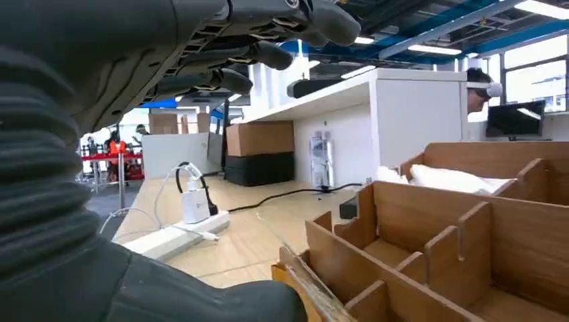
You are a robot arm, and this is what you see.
the surface at (363, 181)/the surface at (347, 234) farther from lens	the surface at (363, 181)
